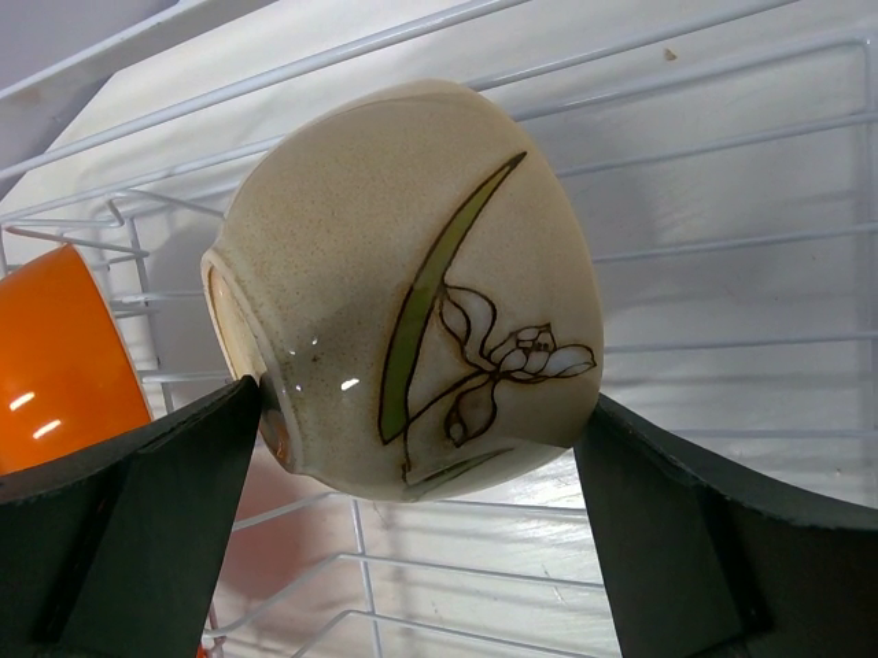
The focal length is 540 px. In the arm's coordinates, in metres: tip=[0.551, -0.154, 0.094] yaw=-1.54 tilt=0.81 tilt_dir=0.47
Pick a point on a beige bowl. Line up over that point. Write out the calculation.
Beige bowl: pixel (398, 273)
Spot straight below the gripper: (415, 396)
Error right in the image ≈ 0.014 m, ignoring height (the point only appears left of the landing spot because of the viewpoint)
Error up in the image ≈ 0.037 m
Image right, in the arm's axes = (cos(yaw), sin(yaw)) = (cos(-1.54), sin(-1.54)) = (0.031, -1.000)
Image up, in the arm's axes = (-sin(yaw), cos(yaw)) = (1.000, 0.031)
Move = error right × image right + error up × image up = 0.014 × (0.031, -1.000) + 0.037 × (1.000, 0.031) = (0.037, -0.013) m
New position = tip + move = (0.551, -0.154) + (0.037, -0.013) = (0.588, -0.167) m
Distance to move = √(0.037² + (-0.013)²) = 0.039 m
Lined up to begin with (within 0.02 m)? 0.039 ≥ 0.02, so no
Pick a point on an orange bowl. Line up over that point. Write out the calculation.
Orange bowl: pixel (72, 394)
Spot straight below the gripper: (415, 396)
Error right in the image ≈ -0.134 m
Error up in the image ≈ -0.014 m
Image right, in the arm's axes = (cos(yaw), sin(yaw)) = (cos(-1.54), sin(-1.54)) = (0.031, -1.000)
Image up, in the arm's axes = (-sin(yaw), cos(yaw)) = (1.000, 0.031)
Move = error right × image right + error up × image up = -0.134 × (0.031, -1.000) + (-0.014) × (1.000, 0.031) = (-0.018, 0.134) m
New position = tip + move = (0.551, -0.154) + (-0.018, 0.134) = (0.533, -0.020) m
Distance to move = √((-0.018)² + 0.134²) = 0.135 m
Lined up to begin with (within 0.02 m)? 0.135 ≥ 0.02, so no
